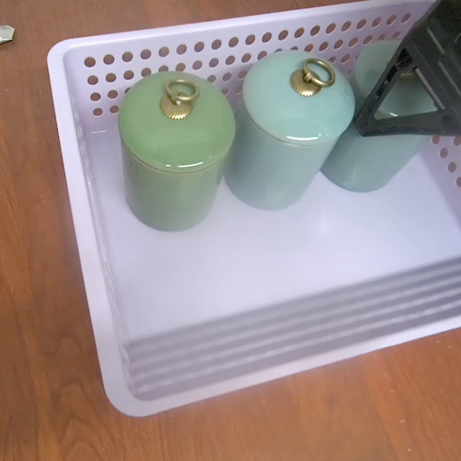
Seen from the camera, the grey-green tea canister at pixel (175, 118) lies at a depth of 24.5 cm.
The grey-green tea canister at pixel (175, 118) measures 7.0 cm across.
